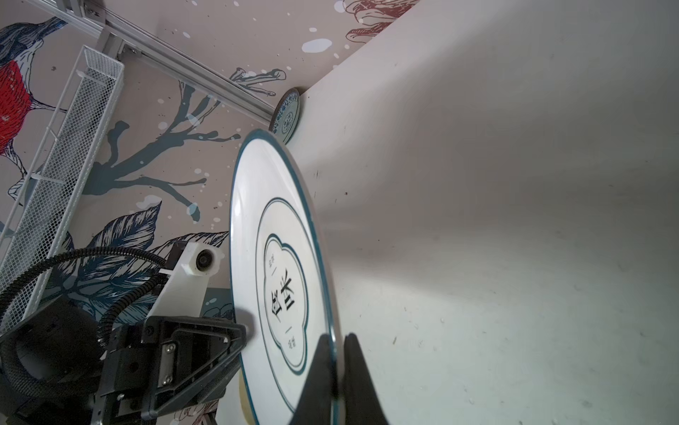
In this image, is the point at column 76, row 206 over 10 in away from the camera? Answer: yes
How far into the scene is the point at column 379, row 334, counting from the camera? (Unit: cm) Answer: Maybe 25.9 cm.
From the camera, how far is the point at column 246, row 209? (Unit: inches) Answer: It's 7.3 in away.
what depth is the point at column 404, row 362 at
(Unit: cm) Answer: I'd say 23.1 cm.
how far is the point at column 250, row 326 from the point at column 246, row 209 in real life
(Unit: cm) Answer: They're about 9.1 cm apart.
